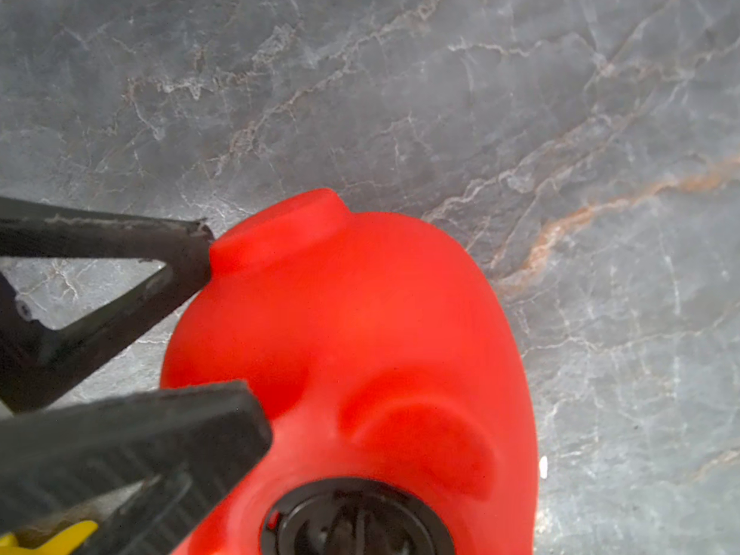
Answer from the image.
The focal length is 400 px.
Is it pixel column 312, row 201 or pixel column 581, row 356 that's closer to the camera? pixel column 312, row 201
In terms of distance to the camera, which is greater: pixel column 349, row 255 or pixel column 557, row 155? pixel column 557, row 155
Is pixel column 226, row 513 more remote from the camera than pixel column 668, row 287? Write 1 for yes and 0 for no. 0
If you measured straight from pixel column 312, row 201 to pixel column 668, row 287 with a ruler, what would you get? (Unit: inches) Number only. 5.7
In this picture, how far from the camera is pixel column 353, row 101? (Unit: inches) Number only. 6.8
